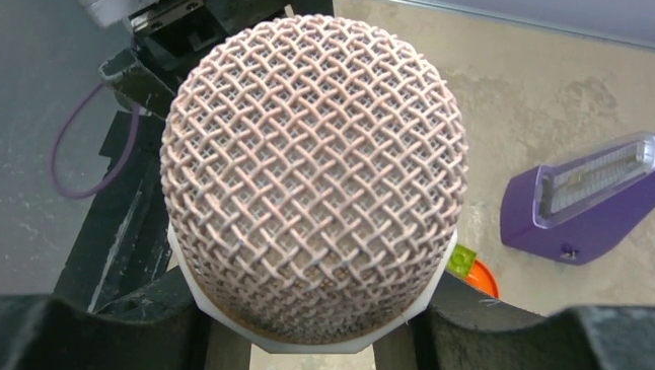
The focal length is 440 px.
How far is the point at column 562, row 83 from where the picture was taken, in centimetres?
Answer: roughly 63.5 centimetres
Camera-to-point at column 298, row 319 range, in centimetres?
Answer: roughly 7.0 centimetres
What's the distance from my viewpoint to the point at column 431, row 167, in centimetres?
Answer: roughly 6.6 centimetres
Depth reading at the point at column 176, row 347, in centimetres?
Answer: roughly 6.3 centimetres
